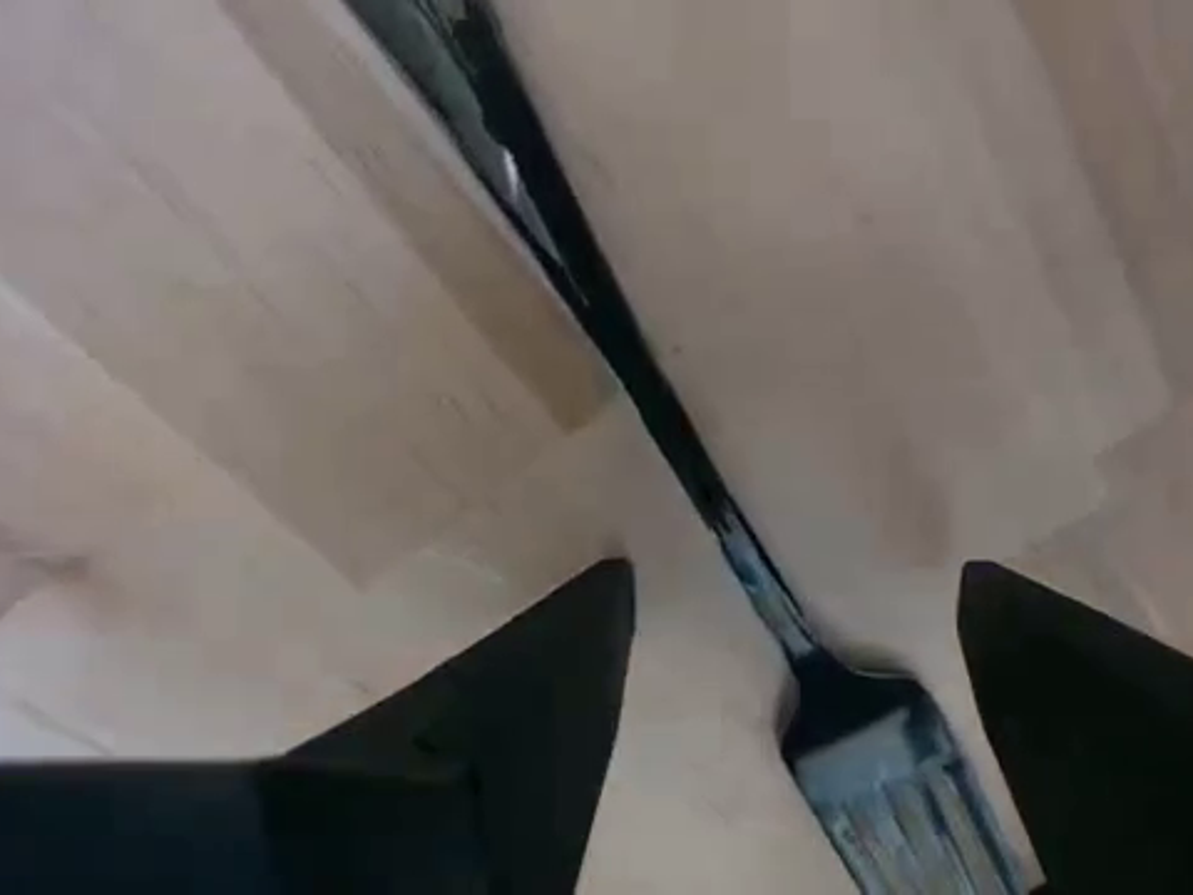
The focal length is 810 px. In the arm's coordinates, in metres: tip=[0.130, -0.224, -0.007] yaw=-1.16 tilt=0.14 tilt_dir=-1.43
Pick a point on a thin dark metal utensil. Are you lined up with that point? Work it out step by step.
Thin dark metal utensil: at (878, 769)
Spot straight below the gripper: (790, 587)
Error right in the image ~ 0.015 m
Error up in the image ~ -0.034 m
Image right, in the arm's axes = (cos(yaw), sin(yaw)) = (cos(-1.16), sin(-1.16)) = (0.399, -0.917)
Image up, in the arm's axes = (-sin(yaw), cos(yaw)) = (0.917, 0.399)
Move = error right * image right + error up * image up = 0.015 * (0.399, -0.917) + (-0.034) * (0.917, 0.399) = (-0.025, -0.027) m
Goal = tip + move = (0.130, -0.224) + (-0.025, -0.027) = (0.105, -0.251) m
Distance to move = sqrt((-0.025)**2 + (-0.027)**2) = 0.037 m
Lined up (within 0.02 m)? 0.037 >= 0.02, so no
